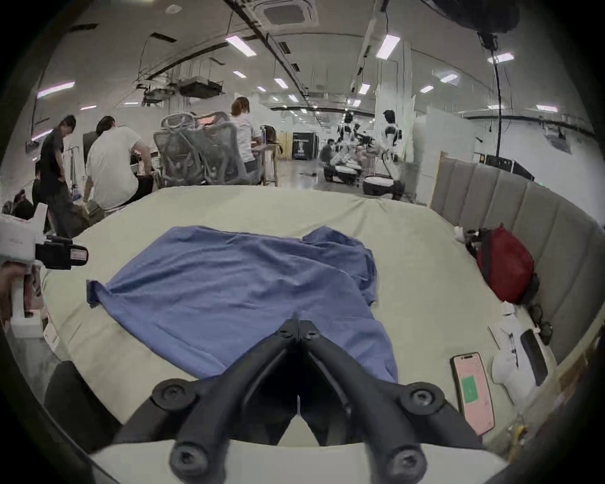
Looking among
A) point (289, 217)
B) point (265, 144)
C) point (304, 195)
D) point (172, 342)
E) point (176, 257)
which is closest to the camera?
point (172, 342)

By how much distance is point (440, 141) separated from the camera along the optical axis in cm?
202.7

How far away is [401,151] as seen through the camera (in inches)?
106.65

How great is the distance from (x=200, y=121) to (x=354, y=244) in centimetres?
143.7

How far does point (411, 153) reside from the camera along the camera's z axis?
275.1 centimetres

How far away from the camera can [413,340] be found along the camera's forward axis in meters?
0.241

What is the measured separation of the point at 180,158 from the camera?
57.07 inches

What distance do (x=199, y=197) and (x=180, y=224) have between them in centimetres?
37.2

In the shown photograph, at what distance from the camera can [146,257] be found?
37.1cm

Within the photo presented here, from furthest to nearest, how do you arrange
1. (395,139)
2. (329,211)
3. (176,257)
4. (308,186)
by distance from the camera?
(308,186) > (395,139) > (329,211) > (176,257)

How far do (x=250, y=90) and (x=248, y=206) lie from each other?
823.0cm

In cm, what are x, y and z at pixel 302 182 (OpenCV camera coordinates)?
(0.3, -125.7, 366.7)

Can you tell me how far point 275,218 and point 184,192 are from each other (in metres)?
0.799

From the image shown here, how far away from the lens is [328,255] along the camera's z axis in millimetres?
404

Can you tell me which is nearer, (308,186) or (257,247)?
(257,247)

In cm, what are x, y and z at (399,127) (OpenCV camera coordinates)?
(154.9, -183.6, 222.6)

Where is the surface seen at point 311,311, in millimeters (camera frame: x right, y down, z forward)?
(15, 118, 292)

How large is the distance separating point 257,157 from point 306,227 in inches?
55.45

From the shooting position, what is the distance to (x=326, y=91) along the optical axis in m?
5.696

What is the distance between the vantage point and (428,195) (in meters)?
2.545

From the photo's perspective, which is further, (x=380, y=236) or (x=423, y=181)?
(x=423, y=181)

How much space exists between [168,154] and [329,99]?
7.261m

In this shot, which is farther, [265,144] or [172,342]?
[265,144]
